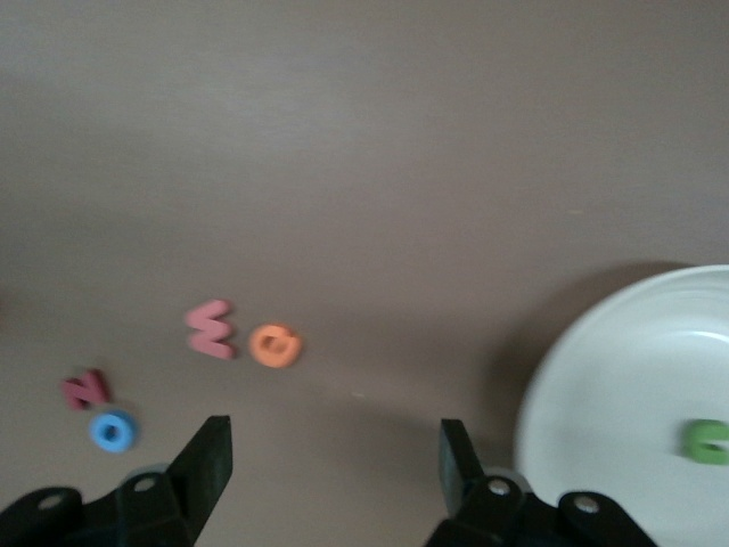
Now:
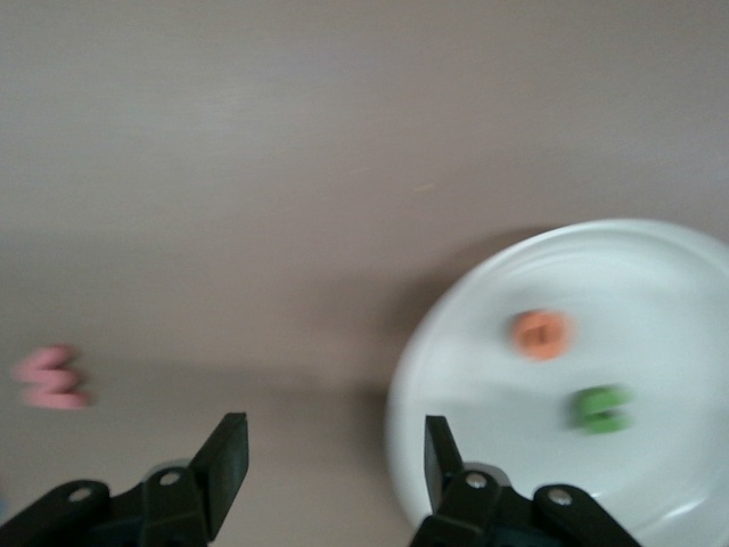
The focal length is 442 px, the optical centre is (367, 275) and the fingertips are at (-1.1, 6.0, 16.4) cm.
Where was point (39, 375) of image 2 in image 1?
[206, 323]
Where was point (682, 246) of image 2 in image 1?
out of view
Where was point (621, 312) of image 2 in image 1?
out of view
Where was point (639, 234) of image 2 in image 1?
out of view
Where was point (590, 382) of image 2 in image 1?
[705, 414]
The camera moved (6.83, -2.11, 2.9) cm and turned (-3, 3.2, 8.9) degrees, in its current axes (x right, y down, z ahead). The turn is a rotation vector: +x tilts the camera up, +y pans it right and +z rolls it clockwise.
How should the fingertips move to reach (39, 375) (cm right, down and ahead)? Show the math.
Same point in image 1: (206, 323)
Lens distortion: small
With the camera's turn undone = (206, 323) rotated by (3, -3.2, -8.9) degrees = (186, 327)
Parallax in x = 186 - 39 = 147 px
Pixels from centre = 186 - 367 = -181 px
Depth = (focal length * move right - pixels from centre * move ahead) / parallax = (442 * 6.83 - (-181) * 2.9) / 147 = (3018.86 - (-524.9)) / 147 = 3543.76 / 147 = 24.1 cm
Right of the camera: about -18.1 cm
Down from the camera: about 5.5 cm
Offset = (right, down, depth) - fingertips = (-18.1, 5.5, 24.1) - (-1.1, 6.0, 16.4) = (-17.0, -0.5, 7.7) cm
Between the fingers? no
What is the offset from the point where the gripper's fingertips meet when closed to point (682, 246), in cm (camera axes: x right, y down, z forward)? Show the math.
Same point in image 1: out of view, so can't triangulate
Depth: about 20.5 cm
Right of the camera: about 14.8 cm
Down from the camera: about -1.3 cm
Offset = (right, down, depth) - fingertips = (14.8, -1.3, 20.5) - (-1.1, 6.0, 16.4) = (15.9, -7.3, 4.1) cm
Between the fingers? no
